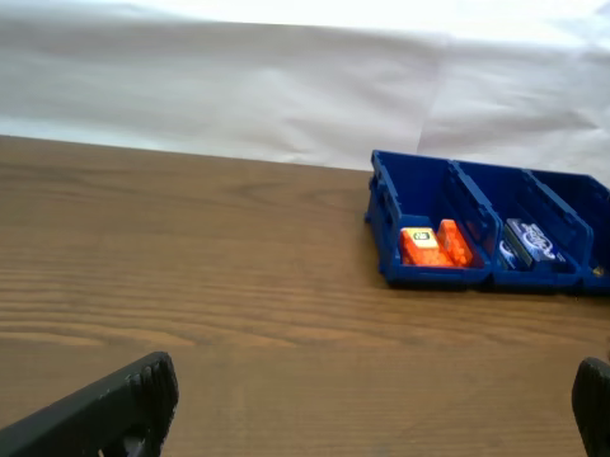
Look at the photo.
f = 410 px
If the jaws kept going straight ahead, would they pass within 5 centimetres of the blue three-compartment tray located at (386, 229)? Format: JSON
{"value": false}
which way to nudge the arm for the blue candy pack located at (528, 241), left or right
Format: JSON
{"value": "right"}
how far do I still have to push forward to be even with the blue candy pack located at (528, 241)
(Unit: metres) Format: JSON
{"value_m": 0.319}
